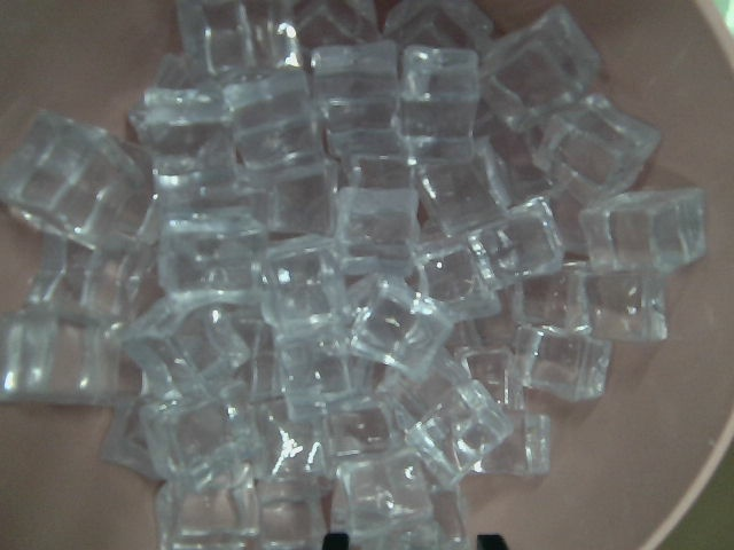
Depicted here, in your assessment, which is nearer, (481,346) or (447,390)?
(447,390)

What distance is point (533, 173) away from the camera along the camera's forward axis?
159mm

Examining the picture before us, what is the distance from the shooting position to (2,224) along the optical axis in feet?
0.417

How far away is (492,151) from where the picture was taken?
159 millimetres

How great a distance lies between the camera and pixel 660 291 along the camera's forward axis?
0.155 meters

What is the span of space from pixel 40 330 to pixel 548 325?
0.471ft

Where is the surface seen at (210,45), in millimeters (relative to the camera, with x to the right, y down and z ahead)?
(-39, -57, 132)

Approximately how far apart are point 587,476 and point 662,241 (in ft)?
0.250

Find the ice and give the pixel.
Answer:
(345, 287)

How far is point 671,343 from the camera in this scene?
0.156 metres

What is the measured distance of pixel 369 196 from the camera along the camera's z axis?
0.509ft

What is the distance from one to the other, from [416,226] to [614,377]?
82mm

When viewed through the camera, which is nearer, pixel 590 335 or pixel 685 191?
pixel 685 191

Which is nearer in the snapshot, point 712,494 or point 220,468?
point 220,468

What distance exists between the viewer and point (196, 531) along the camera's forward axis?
151 millimetres

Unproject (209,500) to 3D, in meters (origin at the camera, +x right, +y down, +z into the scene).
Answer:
(-0.046, 0.065, 0.152)

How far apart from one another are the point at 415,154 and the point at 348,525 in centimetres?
11.1

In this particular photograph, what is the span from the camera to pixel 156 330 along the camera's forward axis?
0.137 metres
